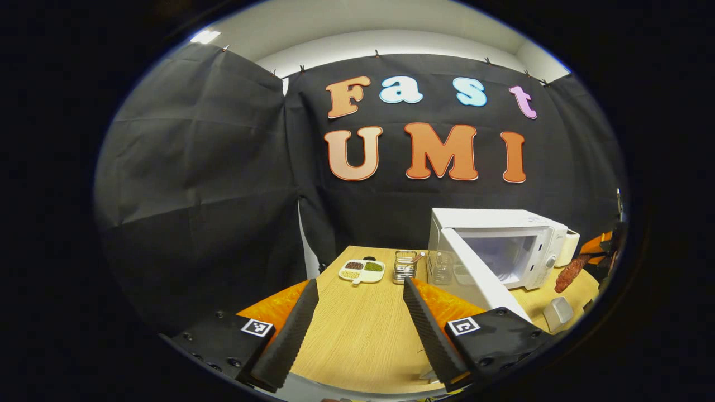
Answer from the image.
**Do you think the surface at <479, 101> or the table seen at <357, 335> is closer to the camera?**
the table seen at <357, 335>

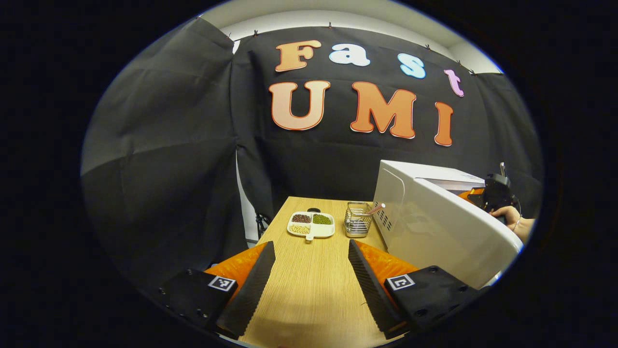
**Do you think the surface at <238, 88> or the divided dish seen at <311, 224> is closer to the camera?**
the divided dish seen at <311, 224>

